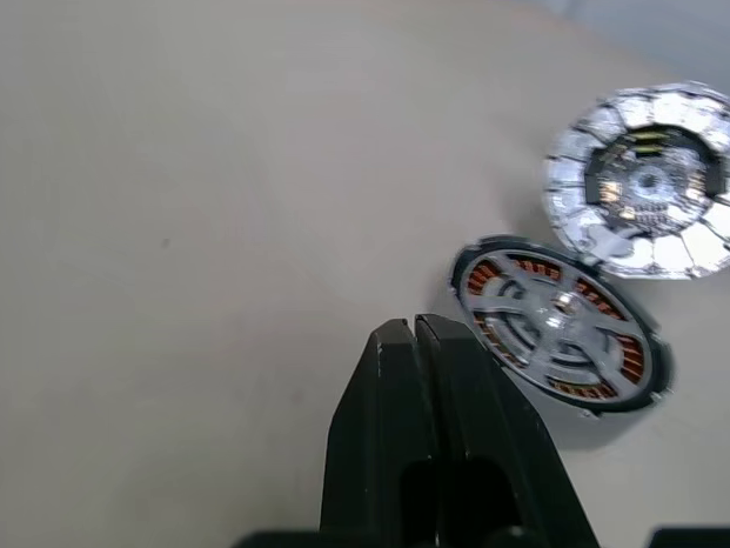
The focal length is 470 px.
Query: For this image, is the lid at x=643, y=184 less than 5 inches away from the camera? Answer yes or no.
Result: no
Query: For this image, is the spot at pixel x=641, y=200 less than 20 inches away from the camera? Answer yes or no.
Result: yes
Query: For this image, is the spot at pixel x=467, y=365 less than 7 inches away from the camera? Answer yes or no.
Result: yes
